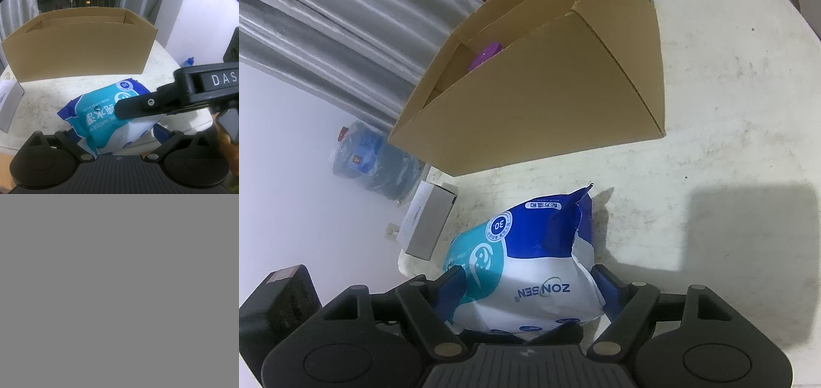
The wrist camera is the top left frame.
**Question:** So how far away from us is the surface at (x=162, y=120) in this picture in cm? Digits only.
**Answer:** 17.9

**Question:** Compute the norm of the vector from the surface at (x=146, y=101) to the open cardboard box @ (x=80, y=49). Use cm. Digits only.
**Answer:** 14.4

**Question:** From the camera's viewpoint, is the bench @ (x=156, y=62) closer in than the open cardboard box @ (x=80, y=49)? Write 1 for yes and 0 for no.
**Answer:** 0

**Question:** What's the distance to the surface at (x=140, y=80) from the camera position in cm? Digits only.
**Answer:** 22.8

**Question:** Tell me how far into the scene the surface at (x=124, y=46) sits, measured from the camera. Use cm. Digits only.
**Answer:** 18.0

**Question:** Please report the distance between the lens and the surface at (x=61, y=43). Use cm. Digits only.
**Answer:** 14.8

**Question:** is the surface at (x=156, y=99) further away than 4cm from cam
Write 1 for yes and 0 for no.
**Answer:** 1

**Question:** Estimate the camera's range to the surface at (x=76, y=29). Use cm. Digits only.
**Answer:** 13.6

